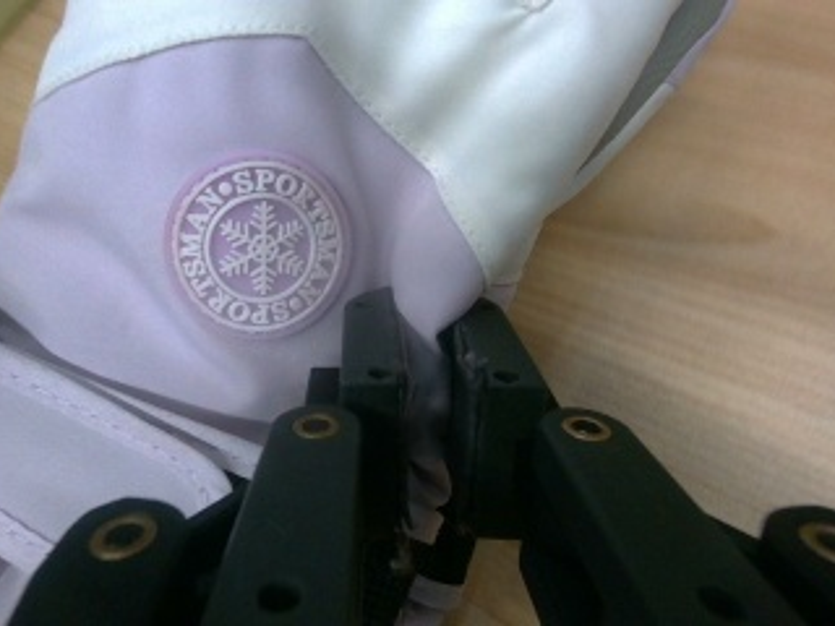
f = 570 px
Looking at the picture, what's the actual width of the round snowflake badge located at (257,241) (meters)?
About 0.025 meters
What distance separates the glove located at (296,152) from the camera (meters)?
About 0.079 meters
